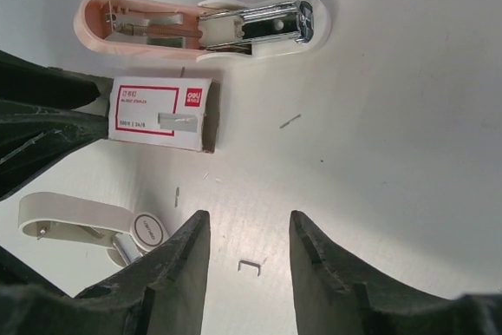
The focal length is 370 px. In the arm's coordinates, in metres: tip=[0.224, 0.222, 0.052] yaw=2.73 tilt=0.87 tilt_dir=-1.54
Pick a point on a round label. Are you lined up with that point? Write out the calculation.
Round label: at (146, 226)
Where the gripper would land if lowered vertically: (291, 197)
Gap right in the picture ≈ -0.086 m
Gap up in the picture ≈ -0.022 m
Picture right, in the arm's axes = (cos(yaw), sin(yaw)) = (cos(2.73), sin(2.73)) = (-0.916, 0.400)
Picture up, in the arm's axes = (-sin(yaw), cos(yaw)) = (-0.400, -0.916)
Move = gap right × picture right + gap up × picture up = -0.086 × (-0.916, 0.400) + (-0.022) × (-0.400, -0.916) = (0.088, -0.014) m
New position = tip + move = (0.224, 0.222) + (0.088, -0.014) = (0.312, 0.208) m
Distance to move = √(0.088² + (-0.014)²) = 0.089 m
Lined up (within 0.02 m)? 0.089 ≥ 0.02, so no
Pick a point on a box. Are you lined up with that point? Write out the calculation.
Box: at (165, 108)
Where the gripper would land if lowered vertically: (291, 197)
Gap right in the picture ≈ -0.070 m
Gap up in the picture ≈ 0.046 m
Picture right, in the arm's axes = (cos(yaw), sin(yaw)) = (cos(2.73), sin(2.73)) = (-0.916, 0.400)
Picture up, in the arm's axes = (-sin(yaw), cos(yaw)) = (-0.400, -0.916)
Move = gap right × picture right + gap up × picture up = -0.070 × (-0.916, 0.400) + 0.046 × (-0.400, -0.916) = (0.046, -0.070) m
New position = tip + move = (0.224, 0.222) + (0.046, -0.070) = (0.270, 0.152) m
Distance to move = √(0.046² + (-0.070)²) = 0.084 m
Lined up (within 0.02 m)? 0.084 ≥ 0.02, so no
